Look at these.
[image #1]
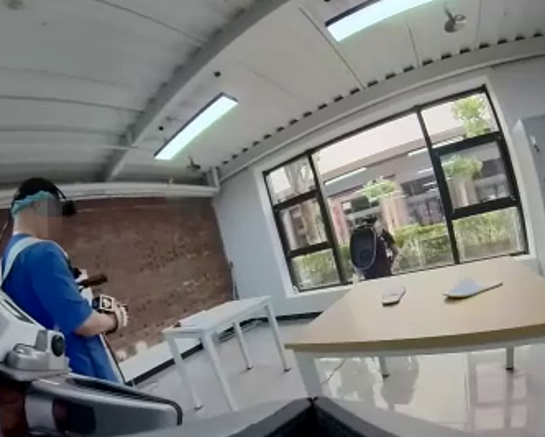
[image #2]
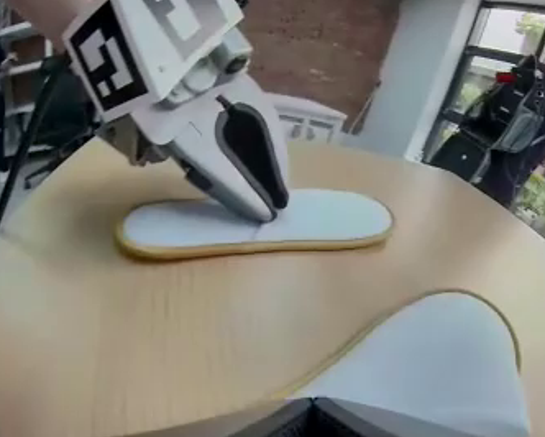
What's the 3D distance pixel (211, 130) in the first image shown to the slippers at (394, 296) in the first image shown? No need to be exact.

291 cm

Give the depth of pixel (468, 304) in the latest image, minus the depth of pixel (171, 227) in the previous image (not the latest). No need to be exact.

-365 cm

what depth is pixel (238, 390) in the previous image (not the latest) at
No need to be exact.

182 cm

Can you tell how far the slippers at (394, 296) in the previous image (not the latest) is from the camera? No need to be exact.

97 cm

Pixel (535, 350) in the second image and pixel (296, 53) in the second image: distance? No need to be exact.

353 cm

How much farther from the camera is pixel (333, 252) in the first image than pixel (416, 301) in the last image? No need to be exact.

334 cm

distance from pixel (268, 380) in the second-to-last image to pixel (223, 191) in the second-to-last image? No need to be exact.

329 cm

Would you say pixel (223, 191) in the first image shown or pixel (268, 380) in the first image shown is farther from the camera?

pixel (223, 191) in the first image shown

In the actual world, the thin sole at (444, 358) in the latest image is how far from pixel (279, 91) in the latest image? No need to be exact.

348 cm

